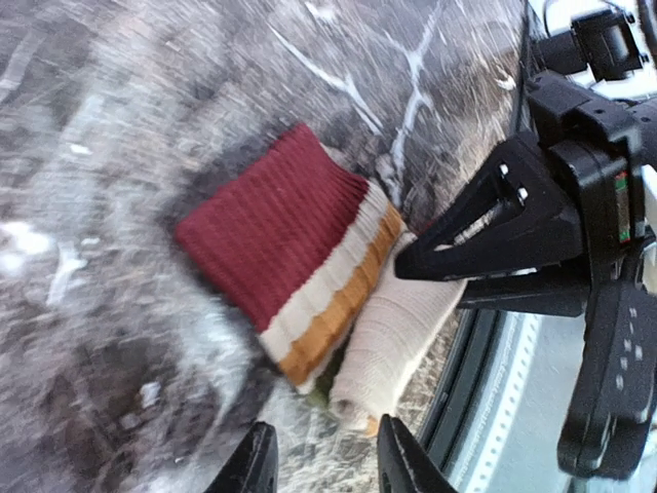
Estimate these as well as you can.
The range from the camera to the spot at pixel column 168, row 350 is 10.2 centimetres.
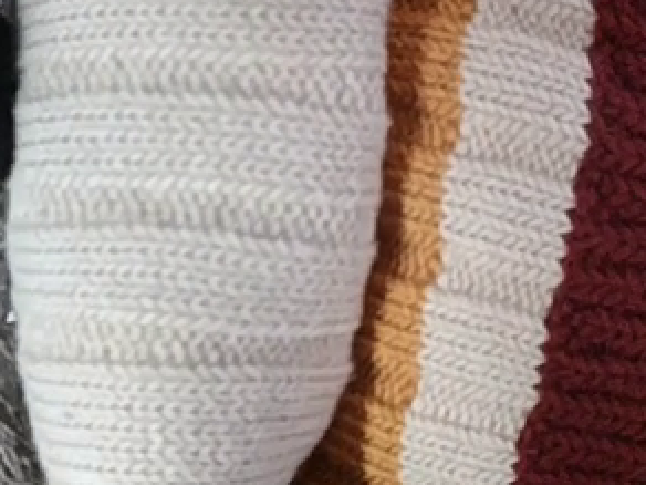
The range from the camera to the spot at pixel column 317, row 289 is 6.4 centimetres.
